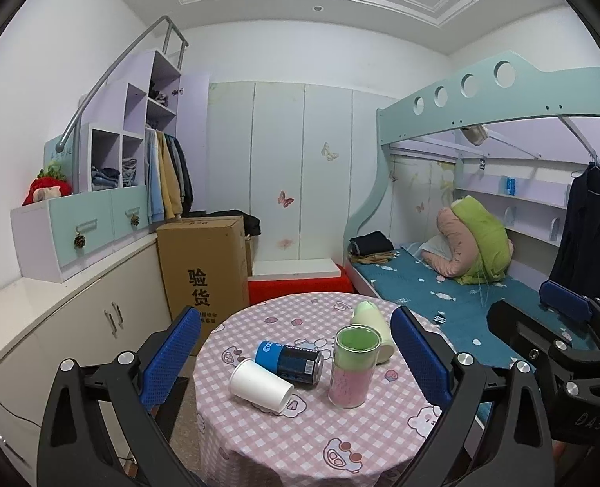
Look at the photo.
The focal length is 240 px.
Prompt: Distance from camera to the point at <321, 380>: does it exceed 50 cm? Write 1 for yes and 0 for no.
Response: 0

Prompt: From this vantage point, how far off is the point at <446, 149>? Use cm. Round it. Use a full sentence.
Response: The point at <446, 149> is at a depth of 184 cm.

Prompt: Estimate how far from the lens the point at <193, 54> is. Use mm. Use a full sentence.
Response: The point at <193, 54> sits 1424 mm from the camera.

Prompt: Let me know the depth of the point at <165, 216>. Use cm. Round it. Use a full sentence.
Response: The z-distance from the camera to the point at <165, 216> is 123 cm.

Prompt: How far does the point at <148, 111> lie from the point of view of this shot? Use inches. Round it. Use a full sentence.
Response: The point at <148, 111> is at a depth of 48 in.

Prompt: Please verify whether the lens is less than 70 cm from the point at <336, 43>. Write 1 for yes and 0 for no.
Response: 0

